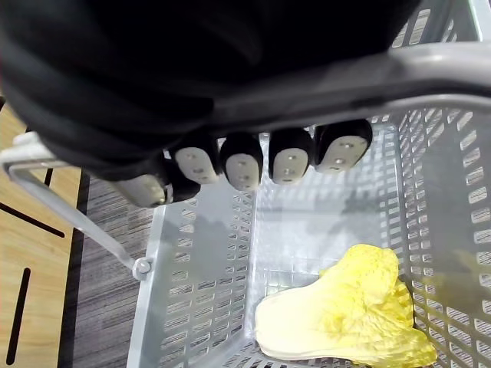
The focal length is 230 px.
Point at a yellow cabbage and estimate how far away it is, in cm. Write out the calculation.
Location: (337, 321)
Opposite edges: (258, 305), (413, 305)
Size in pixels = 413 - 258 = 155 px
Actual size ≈ 17.1 cm
Depth = focal length * actual size / size in pixels = 230 * 17.1 / 155 = 25.4 cm
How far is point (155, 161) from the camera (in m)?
0.07
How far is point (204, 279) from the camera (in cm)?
23.8
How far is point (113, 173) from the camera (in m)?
0.07
